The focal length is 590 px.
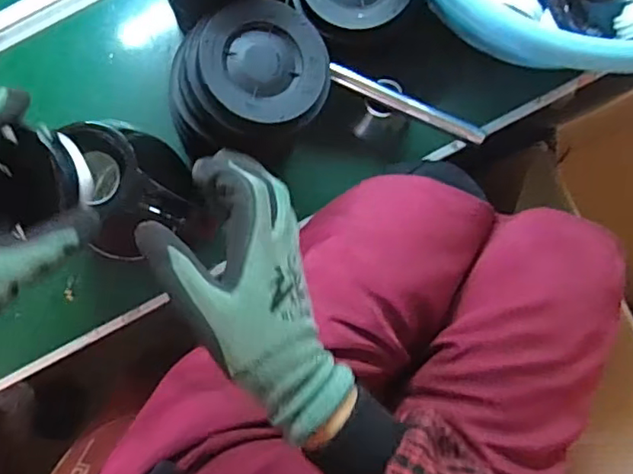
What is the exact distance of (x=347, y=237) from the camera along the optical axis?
1.742 ft

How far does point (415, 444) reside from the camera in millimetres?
330

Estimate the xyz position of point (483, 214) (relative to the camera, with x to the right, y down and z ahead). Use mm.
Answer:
(144, -21, 553)

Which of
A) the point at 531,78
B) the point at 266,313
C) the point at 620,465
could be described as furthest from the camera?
the point at 620,465

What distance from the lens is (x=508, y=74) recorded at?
0.595 metres

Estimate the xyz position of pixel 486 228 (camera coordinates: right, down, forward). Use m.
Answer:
(0.149, -0.008, 0.562)

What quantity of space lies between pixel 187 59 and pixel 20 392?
97.1 cm

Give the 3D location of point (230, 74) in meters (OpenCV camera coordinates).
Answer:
(-0.071, -0.132, 0.470)

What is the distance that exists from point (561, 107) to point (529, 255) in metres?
0.216

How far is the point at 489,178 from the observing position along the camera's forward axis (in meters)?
0.711

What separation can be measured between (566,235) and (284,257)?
267mm

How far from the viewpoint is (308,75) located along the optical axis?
491 mm

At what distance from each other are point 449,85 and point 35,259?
0.436 m

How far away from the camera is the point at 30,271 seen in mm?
312

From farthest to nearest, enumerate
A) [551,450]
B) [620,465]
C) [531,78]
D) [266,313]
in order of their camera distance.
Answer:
[620,465], [531,78], [551,450], [266,313]

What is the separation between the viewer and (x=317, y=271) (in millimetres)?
533

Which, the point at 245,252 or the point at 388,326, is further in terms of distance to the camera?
the point at 388,326

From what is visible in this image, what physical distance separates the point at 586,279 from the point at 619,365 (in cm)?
22.1

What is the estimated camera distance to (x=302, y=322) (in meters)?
0.349

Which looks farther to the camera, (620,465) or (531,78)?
(620,465)

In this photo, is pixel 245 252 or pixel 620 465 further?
pixel 620 465

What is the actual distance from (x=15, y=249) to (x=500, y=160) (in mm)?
546

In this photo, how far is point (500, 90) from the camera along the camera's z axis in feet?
1.984
